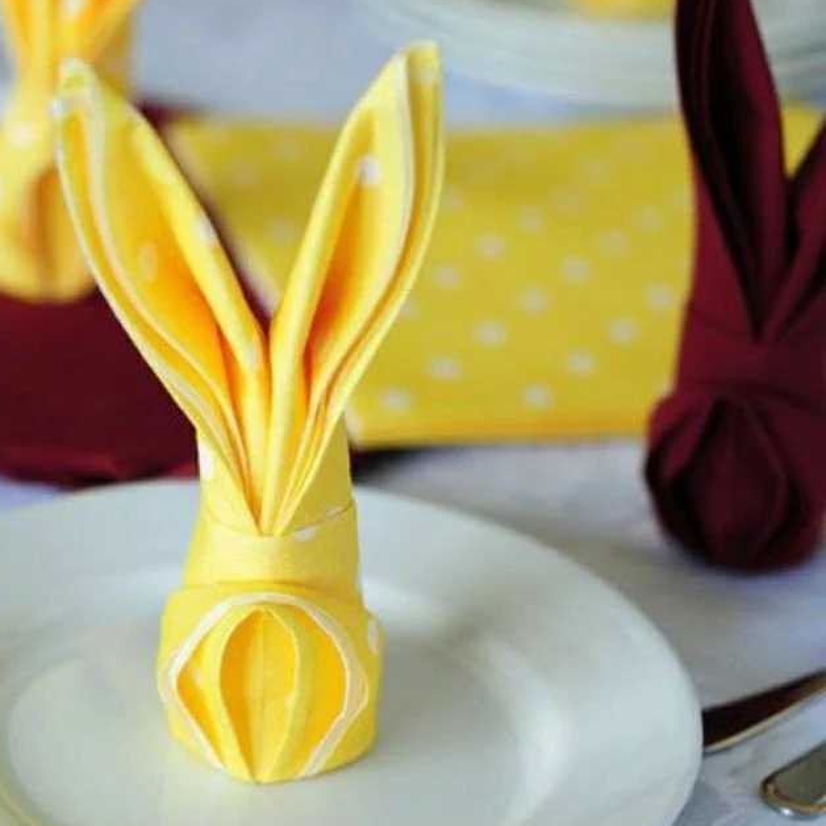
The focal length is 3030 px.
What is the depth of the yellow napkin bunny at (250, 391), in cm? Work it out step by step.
Edges: (430, 46), (241, 779)
Physical span ≈ 22.9 cm
Span in the image = √((430 - 241)² + (779 - 46)²) = 757 px
Distance from the camera = focal length · physical span / span in the image = 3030 · 22.9 / 757 = 91.7 cm
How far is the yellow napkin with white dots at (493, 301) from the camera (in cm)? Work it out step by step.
Edges: (181, 166), (691, 170)
Physical span ≈ 22.6 cm
Span in the image = √((691 - 181)² + (170 - 166)²) = 510 px
Distance from the camera = focal length · physical span / span in the image = 3030 · 22.6 / 510 = 134.3 cm
